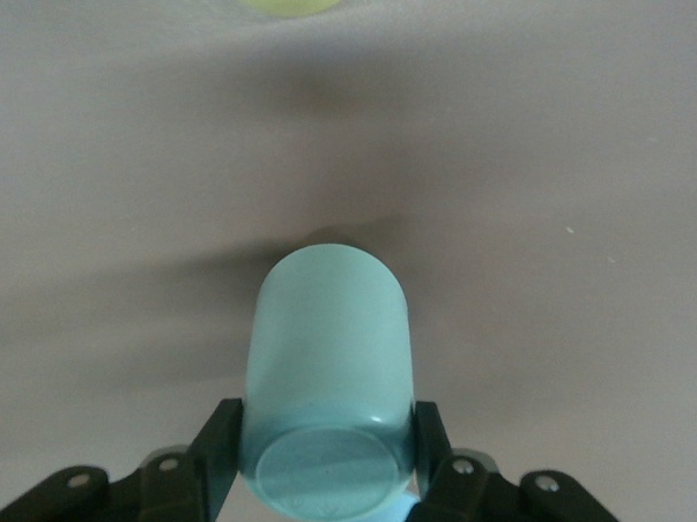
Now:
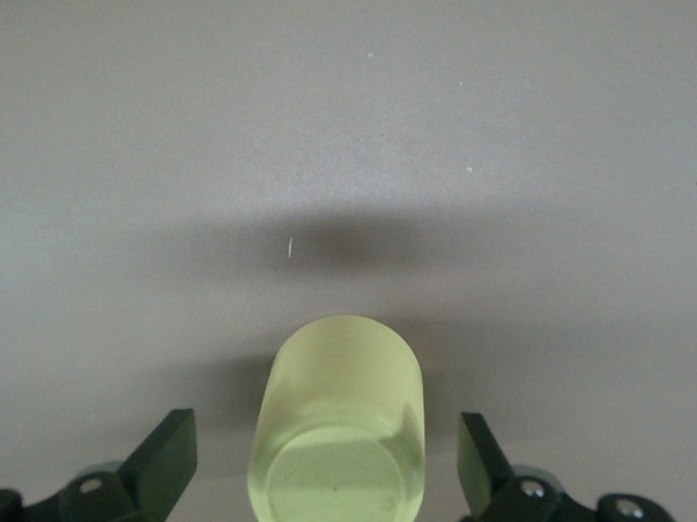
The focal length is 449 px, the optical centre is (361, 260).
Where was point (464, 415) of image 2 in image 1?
on the gripper
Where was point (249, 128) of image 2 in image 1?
out of view
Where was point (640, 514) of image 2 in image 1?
on the gripper
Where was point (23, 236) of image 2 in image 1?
out of view
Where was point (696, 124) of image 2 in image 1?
out of view
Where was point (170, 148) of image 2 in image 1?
out of view
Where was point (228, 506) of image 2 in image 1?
[153, 88]
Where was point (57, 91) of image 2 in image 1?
out of view
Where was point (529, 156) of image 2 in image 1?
out of view
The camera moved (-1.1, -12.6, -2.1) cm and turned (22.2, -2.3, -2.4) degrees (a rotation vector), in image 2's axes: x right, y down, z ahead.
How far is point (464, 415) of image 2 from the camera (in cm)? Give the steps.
Match in image 1: it moves with the camera, so can't triangulate
Estimated depth ≈ 14.4 cm
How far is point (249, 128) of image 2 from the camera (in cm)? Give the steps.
Match in image 1: out of view, so can't triangulate
Estimated depth ≈ 21.0 cm
